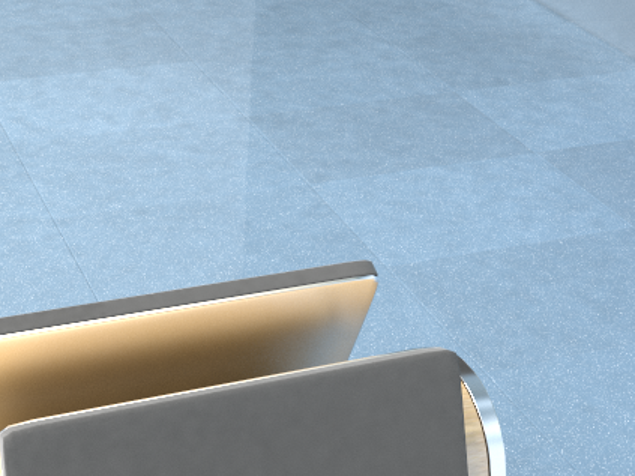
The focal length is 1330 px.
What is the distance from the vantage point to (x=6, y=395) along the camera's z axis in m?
1.48

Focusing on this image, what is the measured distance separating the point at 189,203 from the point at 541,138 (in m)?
1.18

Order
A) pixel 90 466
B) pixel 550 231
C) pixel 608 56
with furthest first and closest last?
pixel 608 56, pixel 550 231, pixel 90 466

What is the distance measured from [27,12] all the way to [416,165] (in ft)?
5.81

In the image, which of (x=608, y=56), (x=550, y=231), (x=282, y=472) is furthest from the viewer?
(x=608, y=56)

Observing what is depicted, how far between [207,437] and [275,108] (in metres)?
2.98

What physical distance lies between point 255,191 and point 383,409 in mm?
2356

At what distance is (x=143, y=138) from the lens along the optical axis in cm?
397

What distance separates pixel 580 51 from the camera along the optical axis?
15.9 ft

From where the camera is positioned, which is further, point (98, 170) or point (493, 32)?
point (493, 32)

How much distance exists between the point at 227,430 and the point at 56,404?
0.30 meters

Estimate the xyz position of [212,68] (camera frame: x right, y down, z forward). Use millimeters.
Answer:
(-356, -572, 4505)

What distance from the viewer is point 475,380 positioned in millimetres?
1564

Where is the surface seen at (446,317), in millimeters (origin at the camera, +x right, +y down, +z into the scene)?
(305, 190, 3193)

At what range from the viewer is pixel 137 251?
133 inches

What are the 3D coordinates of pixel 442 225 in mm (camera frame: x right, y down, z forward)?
(332, -31, 3606)

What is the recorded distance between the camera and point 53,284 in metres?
3.20

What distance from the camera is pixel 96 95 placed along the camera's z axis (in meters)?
4.24

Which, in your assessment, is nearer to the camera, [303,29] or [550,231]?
[550,231]

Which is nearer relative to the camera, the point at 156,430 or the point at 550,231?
the point at 156,430

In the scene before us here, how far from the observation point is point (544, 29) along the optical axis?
5041 mm

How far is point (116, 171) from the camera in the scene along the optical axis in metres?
3.76

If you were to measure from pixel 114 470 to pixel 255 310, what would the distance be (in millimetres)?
312
